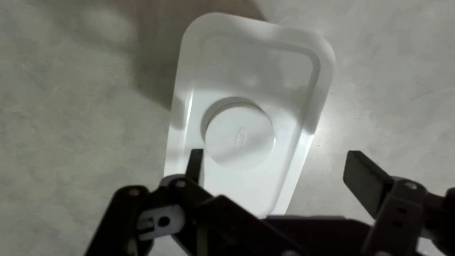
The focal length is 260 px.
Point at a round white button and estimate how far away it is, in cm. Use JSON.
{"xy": [239, 133], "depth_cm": 18.9}
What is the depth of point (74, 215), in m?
0.433
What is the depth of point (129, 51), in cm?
33.3
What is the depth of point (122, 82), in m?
0.348
